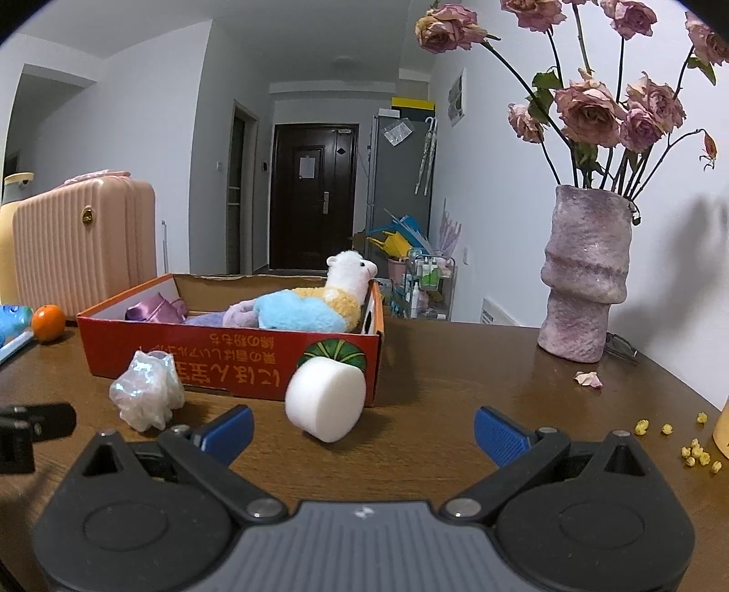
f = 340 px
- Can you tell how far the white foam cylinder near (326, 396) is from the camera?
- The depth is 225 mm.
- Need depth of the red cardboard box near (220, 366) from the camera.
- It's about 282 mm away.
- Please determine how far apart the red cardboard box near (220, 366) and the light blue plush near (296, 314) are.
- About 83 mm apart.
